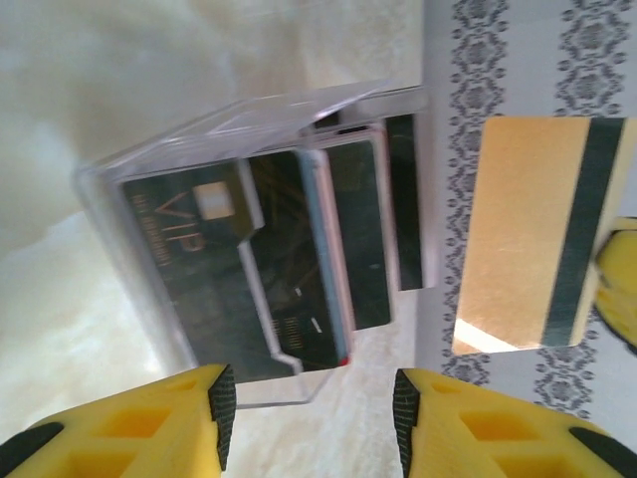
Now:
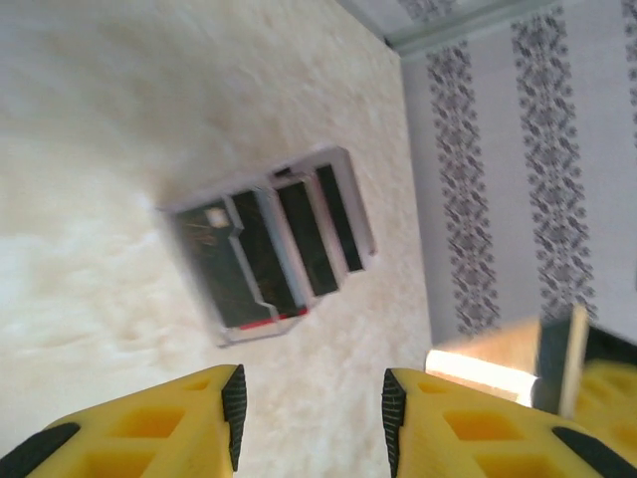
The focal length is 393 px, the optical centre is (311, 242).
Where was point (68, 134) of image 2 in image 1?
out of view
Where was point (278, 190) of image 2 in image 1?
[329, 155]
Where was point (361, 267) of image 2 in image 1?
[421, 285]
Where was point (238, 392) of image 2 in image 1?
on the gripper
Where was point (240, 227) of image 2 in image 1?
[260, 224]
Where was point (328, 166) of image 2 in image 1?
[407, 118]
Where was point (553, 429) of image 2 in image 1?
on the gripper
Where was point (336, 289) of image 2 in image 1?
[388, 322]
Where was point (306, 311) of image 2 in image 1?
[346, 361]
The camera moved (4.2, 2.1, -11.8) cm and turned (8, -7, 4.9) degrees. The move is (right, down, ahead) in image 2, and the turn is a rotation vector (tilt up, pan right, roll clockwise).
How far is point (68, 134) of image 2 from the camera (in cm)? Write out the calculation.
Same point in image 1: out of view, so can't triangulate
Depth ≈ 20.0 cm
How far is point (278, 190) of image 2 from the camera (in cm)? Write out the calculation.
Same point in image 1: (329, 155)
Lens distortion: small
Corrected for the turn = (329, 155) rotated by (-8, 7, -4.9) degrees = (372, 207)
Shift in x = 372 - 278 = 94 px
Pixels from centre = 372 - 311 = 61 px
Depth = (focal length · move right - pixels from centre · move ahead) / shift = (393 · 4.2 - 61 · (-11.8)) / 94 = (1650.6 - (-719.8)) / 94 = 2370.4 / 94 = 25.2 cm
